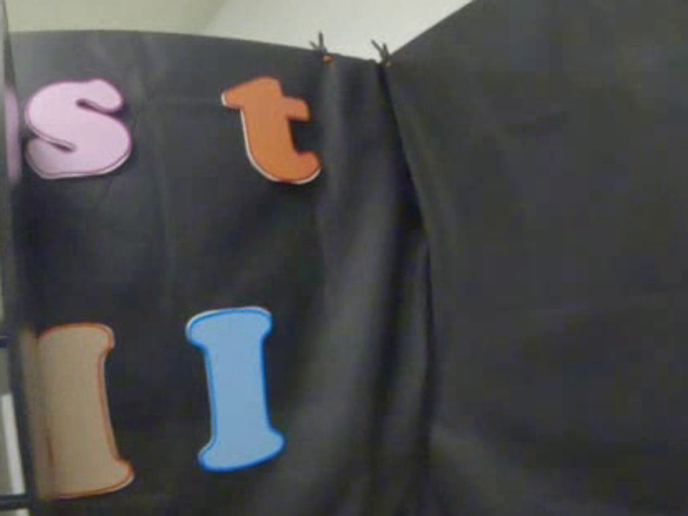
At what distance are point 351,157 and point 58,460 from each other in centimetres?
83.7

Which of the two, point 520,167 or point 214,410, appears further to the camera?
point 520,167

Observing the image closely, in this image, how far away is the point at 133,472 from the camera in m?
0.702

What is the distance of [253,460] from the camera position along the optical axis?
31.77 inches

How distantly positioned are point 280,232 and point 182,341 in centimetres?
28.9

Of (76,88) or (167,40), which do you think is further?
(167,40)

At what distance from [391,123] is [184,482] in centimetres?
92.9

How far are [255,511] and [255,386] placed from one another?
0.799 feet

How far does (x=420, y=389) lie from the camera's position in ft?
3.250

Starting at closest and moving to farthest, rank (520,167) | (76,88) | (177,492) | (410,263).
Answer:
(177,492)
(76,88)
(520,167)
(410,263)

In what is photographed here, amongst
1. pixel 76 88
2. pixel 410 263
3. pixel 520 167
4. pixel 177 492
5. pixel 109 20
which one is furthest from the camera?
pixel 109 20

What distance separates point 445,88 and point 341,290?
21.50 inches

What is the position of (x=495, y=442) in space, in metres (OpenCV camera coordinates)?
(0.291, 0.334, 0.867)

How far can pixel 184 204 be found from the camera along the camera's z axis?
0.863m

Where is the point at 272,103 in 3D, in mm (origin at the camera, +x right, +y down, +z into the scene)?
(-118, -352, 1034)

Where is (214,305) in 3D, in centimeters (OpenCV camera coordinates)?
(-21.1, 8.7, 84.2)

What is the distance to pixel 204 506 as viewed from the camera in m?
0.744

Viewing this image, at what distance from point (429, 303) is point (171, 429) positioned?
0.569 meters

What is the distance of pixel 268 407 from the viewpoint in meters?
0.846

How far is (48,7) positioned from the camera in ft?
6.102

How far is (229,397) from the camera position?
2.663 feet

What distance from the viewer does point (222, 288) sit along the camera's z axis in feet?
2.811
